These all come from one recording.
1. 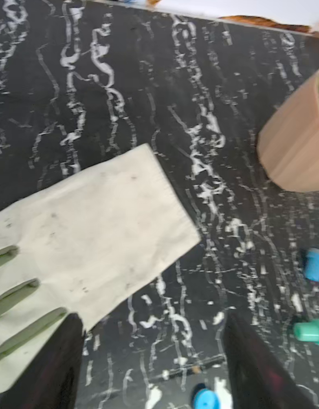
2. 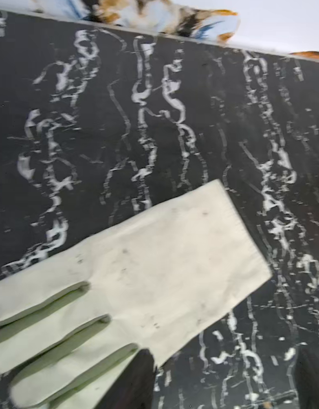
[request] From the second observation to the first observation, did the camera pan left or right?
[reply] right
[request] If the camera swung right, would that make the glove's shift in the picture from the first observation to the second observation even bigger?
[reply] no
